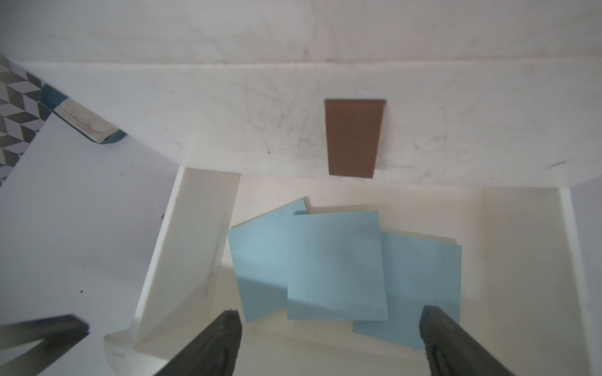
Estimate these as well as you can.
**need to line the fingers up with the paper at 258,240, which way, left or right? Reply in plain English.**
The paper at 258,240? left.

**need to line the fingers up with the blue sticky note at 335,255, which way, left or right? Reply in plain English.**
The blue sticky note at 335,255? right.

**How far forward of the tool tip is the blue sticky note at 335,255, along the tool axis? Reply in plain English.**
Looks like 0.072 m.

**Along the direction of approach, how far does the paper at 258,240 lie ahead of the tips? Reply in plain English.**
Around 0.098 m to go.

